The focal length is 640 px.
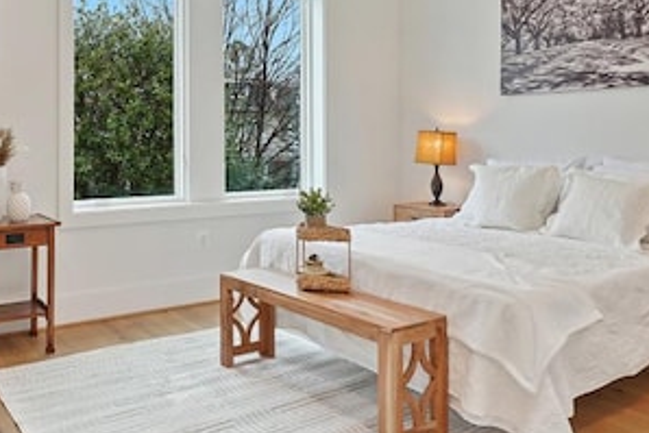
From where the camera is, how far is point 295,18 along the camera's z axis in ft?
16.7

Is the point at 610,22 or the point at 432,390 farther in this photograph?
the point at 610,22

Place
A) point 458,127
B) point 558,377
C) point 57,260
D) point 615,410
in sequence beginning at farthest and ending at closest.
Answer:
point 458,127, point 57,260, point 615,410, point 558,377

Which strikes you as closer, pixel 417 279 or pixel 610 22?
pixel 417 279

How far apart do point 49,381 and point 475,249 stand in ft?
7.14

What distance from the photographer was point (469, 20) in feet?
16.5

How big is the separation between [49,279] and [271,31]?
2.66m

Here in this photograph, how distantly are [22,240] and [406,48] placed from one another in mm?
3590

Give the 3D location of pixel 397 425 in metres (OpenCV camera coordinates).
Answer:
(0.24, 0.75, 2.51)

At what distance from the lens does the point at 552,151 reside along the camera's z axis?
4595 millimetres

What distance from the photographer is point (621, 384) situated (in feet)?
11.4

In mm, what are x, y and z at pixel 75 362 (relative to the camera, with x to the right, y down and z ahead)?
(-1305, 755, 3252)

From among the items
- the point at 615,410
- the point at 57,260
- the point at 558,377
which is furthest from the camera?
the point at 57,260

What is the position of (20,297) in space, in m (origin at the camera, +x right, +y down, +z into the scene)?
(-1.87, 0.50, 3.74)

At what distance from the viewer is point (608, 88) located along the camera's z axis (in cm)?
430

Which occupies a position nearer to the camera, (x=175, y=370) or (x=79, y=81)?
(x=175, y=370)

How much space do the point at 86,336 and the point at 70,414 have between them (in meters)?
1.11

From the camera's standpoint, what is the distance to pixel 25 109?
11.9ft

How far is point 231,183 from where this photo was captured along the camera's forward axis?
15.9ft

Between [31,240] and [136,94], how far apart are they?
139cm

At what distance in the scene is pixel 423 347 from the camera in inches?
103

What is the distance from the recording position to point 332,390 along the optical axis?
3.09m

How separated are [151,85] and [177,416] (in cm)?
246
